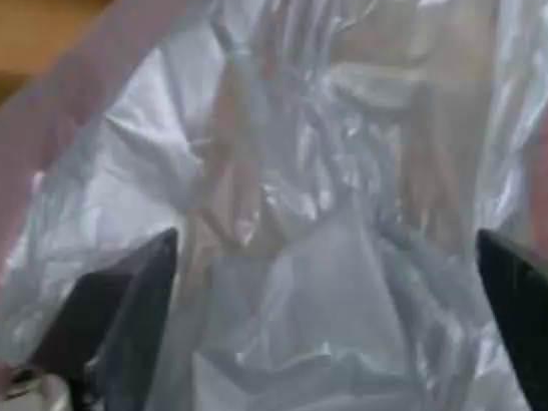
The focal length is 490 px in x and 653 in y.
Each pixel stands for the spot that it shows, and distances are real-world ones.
How much distance lies between the point at (19,21) and the point at (3,71), point to point? No need to be exact. Don't use digits. Answer: five centimetres
How far does the camera sit from the point at (30,0)? No need to be exact. Don't use digits. Answer: forty-six centimetres
Now find how far the point at (42,19) is from the point at (30,0). No need to be exact. Don't use digits. Answer: two centimetres
Let me know the depth of the point at (3,71). No need to be exact. Don't use digits. Answer: forty-two centimetres
camera to the point at (42,19) distance pls
No need to be exact. Don't use digits. Answer: forty-five centimetres
Estimate depth: the point at (27,56). No need to be exact. Don't use digits. Answer: forty-three centimetres
